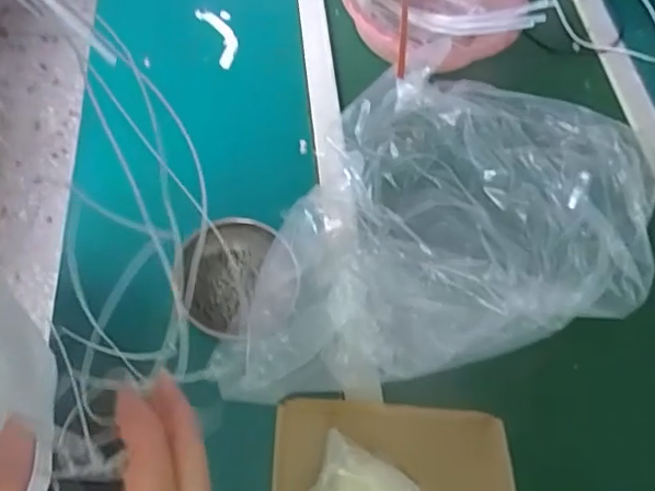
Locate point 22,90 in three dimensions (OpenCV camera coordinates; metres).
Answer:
(-0.889, -0.449, 1.635)

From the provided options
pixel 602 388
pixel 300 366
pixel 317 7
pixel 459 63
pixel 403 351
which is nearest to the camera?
pixel 300 366

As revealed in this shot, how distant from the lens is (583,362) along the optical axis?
0.736m

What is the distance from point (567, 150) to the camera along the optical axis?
821 mm

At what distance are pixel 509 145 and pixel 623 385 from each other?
0.302 meters

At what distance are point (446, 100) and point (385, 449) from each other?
43.5 cm

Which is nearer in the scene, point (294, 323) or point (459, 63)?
point (294, 323)

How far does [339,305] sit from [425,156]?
0.282 metres

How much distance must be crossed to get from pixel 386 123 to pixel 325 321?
13.16 inches

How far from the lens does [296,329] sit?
58.0 cm

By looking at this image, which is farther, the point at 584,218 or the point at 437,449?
the point at 584,218

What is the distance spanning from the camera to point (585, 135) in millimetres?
825

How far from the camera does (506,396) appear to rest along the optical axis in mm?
691

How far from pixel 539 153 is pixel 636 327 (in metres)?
0.229

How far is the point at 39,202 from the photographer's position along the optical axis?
153.8 centimetres

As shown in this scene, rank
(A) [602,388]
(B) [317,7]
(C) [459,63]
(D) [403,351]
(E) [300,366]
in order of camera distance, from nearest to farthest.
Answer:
(E) [300,366] < (D) [403,351] < (A) [602,388] < (C) [459,63] < (B) [317,7]

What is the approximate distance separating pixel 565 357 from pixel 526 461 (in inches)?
4.94

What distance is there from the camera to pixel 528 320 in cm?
69.7

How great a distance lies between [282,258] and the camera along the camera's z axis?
2.063ft

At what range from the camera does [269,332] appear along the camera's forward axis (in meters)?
0.581

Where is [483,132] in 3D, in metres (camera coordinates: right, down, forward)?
(0.200, -0.152, 0.821)

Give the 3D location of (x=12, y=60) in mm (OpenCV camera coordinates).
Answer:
(-994, -579, 1755)

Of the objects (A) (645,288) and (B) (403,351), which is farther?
(A) (645,288)
